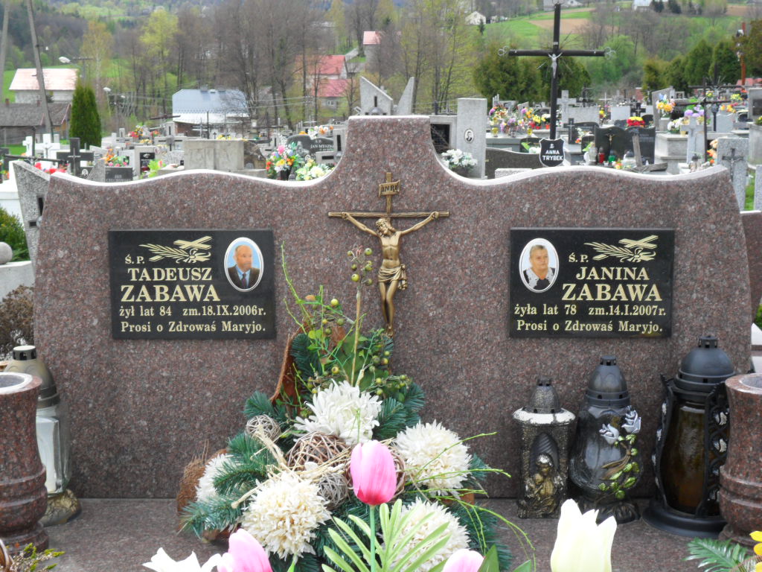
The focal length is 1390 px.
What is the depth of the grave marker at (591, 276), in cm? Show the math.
Edges: (508, 282), (673, 282)
Physical size across the line of sight ~ 33.0 cm
Size in the image = 673 - 508 = 165 px
Distance from the camera = focal length * physical size / size in the image = 1390 * 33.0 / 165 = 278.0 cm
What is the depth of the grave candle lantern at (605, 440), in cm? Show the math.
Edges: (613, 356), (602, 518)
Physical size across the line of sight ~ 29.1 cm
Size in the image = sqrt((613 - 602)**2 + (518 - 356)**2) = 162 px
Distance from the camera = focal length * physical size / size in the image = 1390 * 29.1 / 162 = 249.7 cm
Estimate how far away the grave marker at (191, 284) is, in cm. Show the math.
Edges: (109, 284), (275, 284)
Physical size across the line of sight ~ 33.0 cm
Size in the image = 275 - 109 = 166 px
Distance from the camera = focal length * physical size / size in the image = 1390 * 33.0 / 166 = 276.3 cm
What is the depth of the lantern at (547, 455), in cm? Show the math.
Edges: (543, 377), (543, 517)
Physical size across the line of sight ~ 25.4 cm
Size in the image = 517 - 377 = 140 px
Distance from the camera = focal length * physical size / size in the image = 1390 * 25.4 / 140 = 252.2 cm
